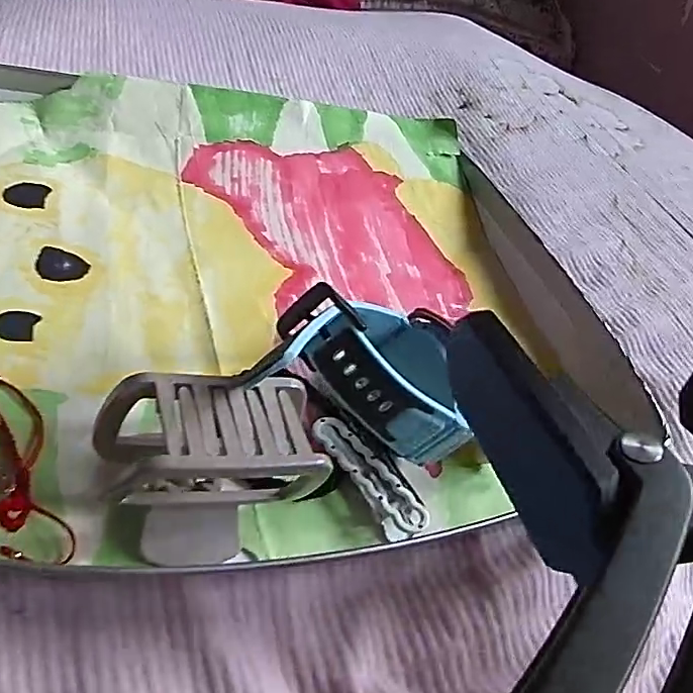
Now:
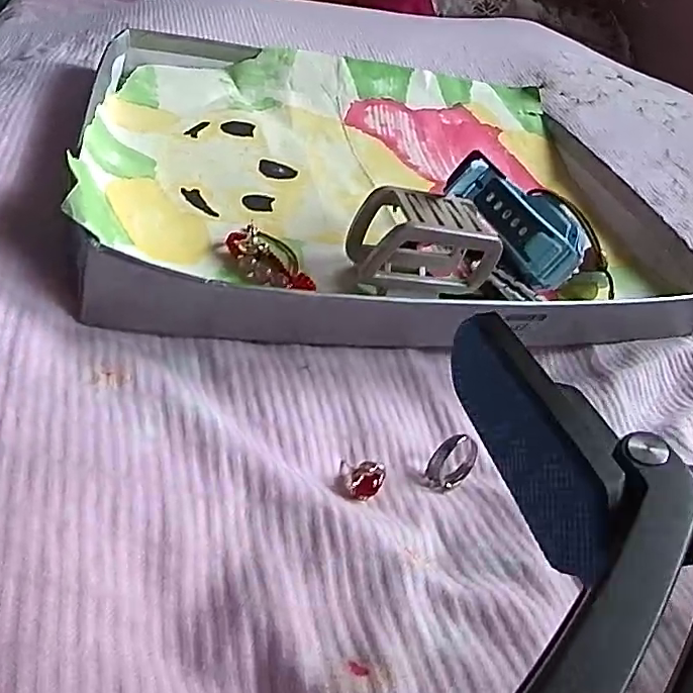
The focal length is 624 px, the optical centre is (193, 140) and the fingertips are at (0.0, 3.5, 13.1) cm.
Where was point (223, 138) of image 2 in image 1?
[1, 213]
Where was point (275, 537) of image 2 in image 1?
out of view
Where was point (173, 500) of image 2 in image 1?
out of view
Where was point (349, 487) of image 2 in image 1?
out of view
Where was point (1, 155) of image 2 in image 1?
out of view
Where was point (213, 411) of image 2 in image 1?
out of view
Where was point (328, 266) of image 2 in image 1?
[84, 440]
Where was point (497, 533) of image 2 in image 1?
out of view
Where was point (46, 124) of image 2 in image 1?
out of view
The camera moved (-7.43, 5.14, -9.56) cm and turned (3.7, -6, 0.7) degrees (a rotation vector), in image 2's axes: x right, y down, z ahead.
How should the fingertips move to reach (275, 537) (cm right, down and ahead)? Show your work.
In image 1: out of view, so can't triangulate
Estimated depth ≈ 14.7 cm
Right of the camera ≈ 2.3 cm
Down from the camera ≈ 11.1 cm
From the fingertips = (right, down, depth) - fingertips = (2.3, 11.1, 14.7) - (0.0, 3.5, 13.1) = (2.3, 7.6, 1.6) cm
Would closing now pinch that exact spot? no
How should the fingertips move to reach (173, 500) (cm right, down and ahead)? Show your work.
In image 1: out of view, so can't triangulate
Estimated depth ≈ 15.1 cm
Right of the camera ≈ -0.6 cm
Down from the camera ≈ 9.9 cm
From the fingertips = (right, down, depth) - fingertips = (-0.6, 9.9, 15.1) - (0.0, 3.5, 13.1) = (-0.6, 6.4, 2.0) cm
Would closing now pinch that exact spot? no
